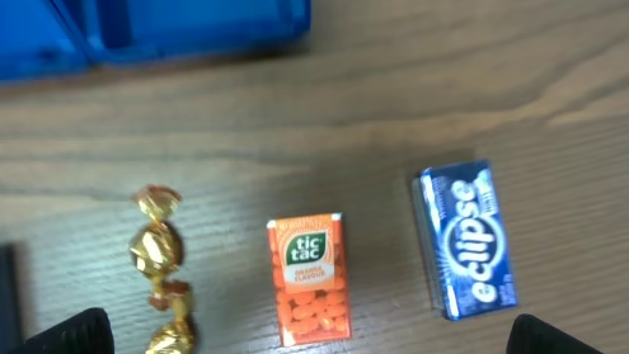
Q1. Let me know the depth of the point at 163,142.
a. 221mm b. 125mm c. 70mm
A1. a.

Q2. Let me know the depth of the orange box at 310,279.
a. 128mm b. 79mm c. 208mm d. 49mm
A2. c.

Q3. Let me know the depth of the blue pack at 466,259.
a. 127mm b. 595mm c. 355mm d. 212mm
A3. d.

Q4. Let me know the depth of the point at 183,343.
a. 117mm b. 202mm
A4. b.

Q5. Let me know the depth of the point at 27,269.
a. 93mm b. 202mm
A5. b.

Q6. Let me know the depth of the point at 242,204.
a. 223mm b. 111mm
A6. a.

